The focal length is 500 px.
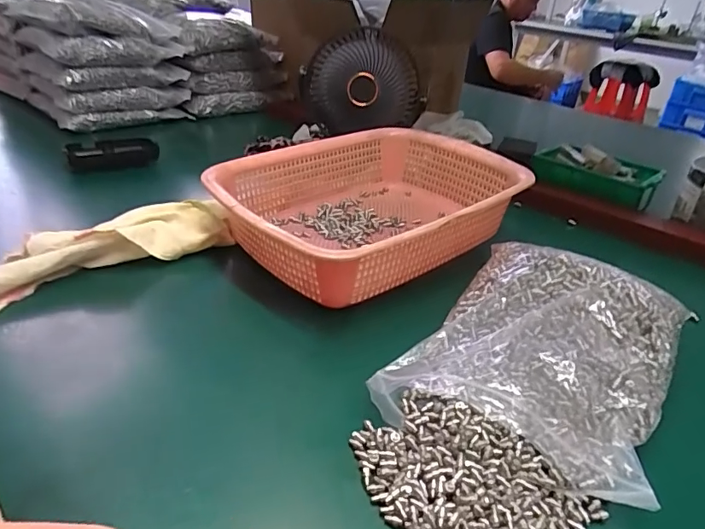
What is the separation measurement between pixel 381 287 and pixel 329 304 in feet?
0.158

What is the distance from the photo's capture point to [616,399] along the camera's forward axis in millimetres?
331

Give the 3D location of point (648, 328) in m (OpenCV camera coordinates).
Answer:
(0.211, 0.046, 0.360)

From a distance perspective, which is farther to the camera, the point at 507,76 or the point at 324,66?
the point at 507,76

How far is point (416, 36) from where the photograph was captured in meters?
0.837

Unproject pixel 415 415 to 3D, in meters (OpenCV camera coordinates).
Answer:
(0.040, 0.097, 0.323)

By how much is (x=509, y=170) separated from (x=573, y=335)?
0.229 meters

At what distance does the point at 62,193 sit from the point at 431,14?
0.717 m

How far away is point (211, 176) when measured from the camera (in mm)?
480

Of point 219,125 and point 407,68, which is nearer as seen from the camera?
point 407,68

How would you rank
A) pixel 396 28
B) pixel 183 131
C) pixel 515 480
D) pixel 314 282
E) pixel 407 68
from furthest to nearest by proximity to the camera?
1. pixel 183 131
2. pixel 396 28
3. pixel 407 68
4. pixel 314 282
5. pixel 515 480

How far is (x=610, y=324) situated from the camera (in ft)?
1.182

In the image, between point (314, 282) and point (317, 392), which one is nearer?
point (314, 282)

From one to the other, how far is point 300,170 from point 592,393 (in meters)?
0.370

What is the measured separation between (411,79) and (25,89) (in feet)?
2.223

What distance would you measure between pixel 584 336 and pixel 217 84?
30.76 inches

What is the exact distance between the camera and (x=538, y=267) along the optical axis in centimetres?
40.6

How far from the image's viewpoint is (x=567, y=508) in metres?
0.278

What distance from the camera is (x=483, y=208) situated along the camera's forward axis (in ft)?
1.512

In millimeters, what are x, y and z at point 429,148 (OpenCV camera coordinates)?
(94, -141, 616)

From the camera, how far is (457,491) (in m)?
0.280

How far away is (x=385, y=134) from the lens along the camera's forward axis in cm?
63.0

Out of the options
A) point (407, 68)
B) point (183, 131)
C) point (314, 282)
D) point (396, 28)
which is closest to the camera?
point (314, 282)
